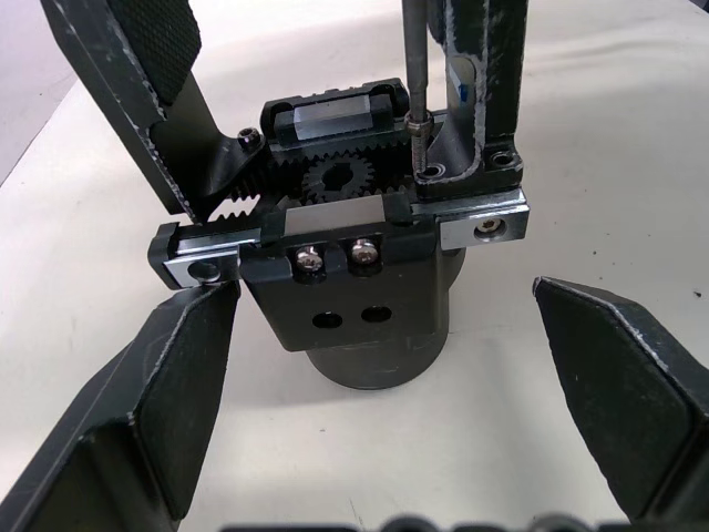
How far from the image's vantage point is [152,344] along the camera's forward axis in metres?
0.069

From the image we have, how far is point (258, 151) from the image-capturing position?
0.101m

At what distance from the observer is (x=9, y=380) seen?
15.5 centimetres

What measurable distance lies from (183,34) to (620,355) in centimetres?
9.2

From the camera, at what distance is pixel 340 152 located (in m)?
0.103

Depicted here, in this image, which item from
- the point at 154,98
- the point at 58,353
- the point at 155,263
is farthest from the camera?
the point at 58,353

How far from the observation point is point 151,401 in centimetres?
6.1

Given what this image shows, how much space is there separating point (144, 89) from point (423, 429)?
10.1 cm

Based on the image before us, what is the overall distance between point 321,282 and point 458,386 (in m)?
0.063

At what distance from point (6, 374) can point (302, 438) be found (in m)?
0.118

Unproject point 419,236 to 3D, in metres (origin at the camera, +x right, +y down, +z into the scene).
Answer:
(0.011, -0.005, 0.076)

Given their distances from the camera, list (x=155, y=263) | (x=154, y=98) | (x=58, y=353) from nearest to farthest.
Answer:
1. (x=154, y=98)
2. (x=155, y=263)
3. (x=58, y=353)

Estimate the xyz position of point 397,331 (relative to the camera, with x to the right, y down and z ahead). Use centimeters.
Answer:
(0.9, 1.4, 9.3)

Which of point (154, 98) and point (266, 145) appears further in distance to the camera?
point (266, 145)

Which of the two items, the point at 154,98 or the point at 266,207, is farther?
the point at 266,207

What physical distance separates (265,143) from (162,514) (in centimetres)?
7.7

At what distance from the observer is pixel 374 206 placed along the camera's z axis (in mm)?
82

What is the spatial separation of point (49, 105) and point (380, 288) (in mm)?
362

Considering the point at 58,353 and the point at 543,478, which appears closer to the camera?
the point at 543,478

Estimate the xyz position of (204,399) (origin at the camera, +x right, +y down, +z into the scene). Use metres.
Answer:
(-0.028, 0.025, 0.081)

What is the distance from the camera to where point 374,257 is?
0.259ft

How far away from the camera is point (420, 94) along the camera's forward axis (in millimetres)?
78

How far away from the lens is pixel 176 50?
74 mm
